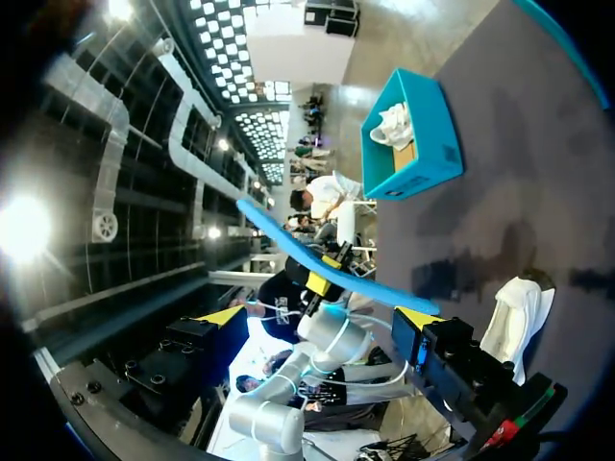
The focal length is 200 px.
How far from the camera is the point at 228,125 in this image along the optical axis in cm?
640.1

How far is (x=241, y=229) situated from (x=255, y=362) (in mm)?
6647

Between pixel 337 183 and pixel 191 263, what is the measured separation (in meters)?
5.73

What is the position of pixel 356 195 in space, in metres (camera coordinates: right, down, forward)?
(0.383, -0.450, 2.181)

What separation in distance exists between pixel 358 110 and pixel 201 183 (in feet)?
17.09

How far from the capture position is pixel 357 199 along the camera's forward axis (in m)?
2.17

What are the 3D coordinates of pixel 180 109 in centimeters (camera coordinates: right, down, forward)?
(-391.9, -351.0, 376.6)

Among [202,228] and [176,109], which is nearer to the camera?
[176,109]

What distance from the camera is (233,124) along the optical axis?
21.557 ft

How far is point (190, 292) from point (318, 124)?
7.29 metres

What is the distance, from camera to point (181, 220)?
16.430ft

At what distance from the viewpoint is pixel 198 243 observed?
590.4cm

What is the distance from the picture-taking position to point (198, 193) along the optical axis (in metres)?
5.56

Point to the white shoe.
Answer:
[519,318]

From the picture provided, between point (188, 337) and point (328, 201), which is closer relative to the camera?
point (188, 337)

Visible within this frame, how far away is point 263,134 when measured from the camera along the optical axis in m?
6.99

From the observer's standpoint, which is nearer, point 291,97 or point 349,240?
point 349,240

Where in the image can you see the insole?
[317, 260]

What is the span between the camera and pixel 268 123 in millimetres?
6713
